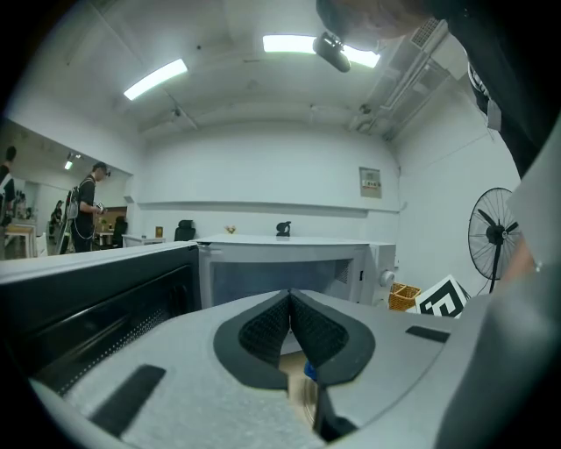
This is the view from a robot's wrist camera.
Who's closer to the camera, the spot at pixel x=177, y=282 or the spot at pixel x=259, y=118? the spot at pixel x=177, y=282
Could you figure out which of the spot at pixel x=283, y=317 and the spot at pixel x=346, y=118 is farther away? the spot at pixel x=346, y=118
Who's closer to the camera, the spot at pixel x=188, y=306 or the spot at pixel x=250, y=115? the spot at pixel x=188, y=306
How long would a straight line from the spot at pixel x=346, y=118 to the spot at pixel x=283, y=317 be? 2.90 m
